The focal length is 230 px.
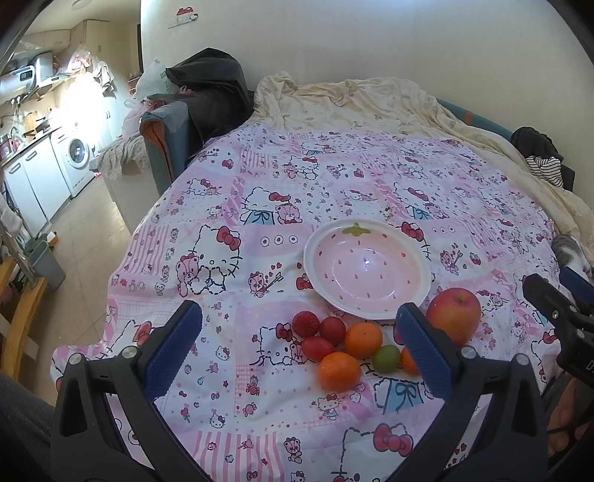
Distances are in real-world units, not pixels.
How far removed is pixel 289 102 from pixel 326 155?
819 millimetres

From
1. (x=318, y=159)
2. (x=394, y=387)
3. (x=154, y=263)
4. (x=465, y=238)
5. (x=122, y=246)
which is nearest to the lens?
(x=394, y=387)

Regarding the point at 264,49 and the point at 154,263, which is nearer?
the point at 154,263

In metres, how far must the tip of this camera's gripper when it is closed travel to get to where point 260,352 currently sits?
0.135

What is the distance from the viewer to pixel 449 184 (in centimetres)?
53.4

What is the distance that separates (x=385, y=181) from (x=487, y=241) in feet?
0.930

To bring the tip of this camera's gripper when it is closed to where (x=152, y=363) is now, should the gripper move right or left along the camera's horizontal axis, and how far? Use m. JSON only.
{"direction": "left", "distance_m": 0.051}

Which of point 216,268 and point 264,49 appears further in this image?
point 264,49

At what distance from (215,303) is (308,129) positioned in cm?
87.3

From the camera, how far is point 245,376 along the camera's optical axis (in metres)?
0.205

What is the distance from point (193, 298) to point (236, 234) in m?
0.125

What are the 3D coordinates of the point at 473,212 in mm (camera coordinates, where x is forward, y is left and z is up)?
(434, -424, 63)

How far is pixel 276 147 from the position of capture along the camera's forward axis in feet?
2.190

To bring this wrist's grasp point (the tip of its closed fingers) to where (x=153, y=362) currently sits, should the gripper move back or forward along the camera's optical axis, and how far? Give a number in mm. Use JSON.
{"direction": "back", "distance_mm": 71}

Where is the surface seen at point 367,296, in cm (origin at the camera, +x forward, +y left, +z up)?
(30.9, -9.8, -8.3)

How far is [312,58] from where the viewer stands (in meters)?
1.210

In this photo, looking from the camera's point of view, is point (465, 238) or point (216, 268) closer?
point (216, 268)

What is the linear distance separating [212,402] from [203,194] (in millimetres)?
364

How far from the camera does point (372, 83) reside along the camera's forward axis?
123.4cm

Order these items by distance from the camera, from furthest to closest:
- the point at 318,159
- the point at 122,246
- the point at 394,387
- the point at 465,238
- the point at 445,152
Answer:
the point at 122,246, the point at 445,152, the point at 318,159, the point at 465,238, the point at 394,387

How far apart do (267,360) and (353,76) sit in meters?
1.733

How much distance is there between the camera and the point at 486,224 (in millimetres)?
401

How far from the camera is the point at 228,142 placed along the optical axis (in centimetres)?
53.5

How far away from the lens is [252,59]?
1.159m

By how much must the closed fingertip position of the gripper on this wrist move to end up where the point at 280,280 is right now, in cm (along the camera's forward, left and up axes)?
(18.8, 2.5, -2.6)

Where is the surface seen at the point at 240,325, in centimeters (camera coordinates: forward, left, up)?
(24.3, 6.6, -10.0)

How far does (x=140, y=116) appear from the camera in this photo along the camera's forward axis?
24.12 inches
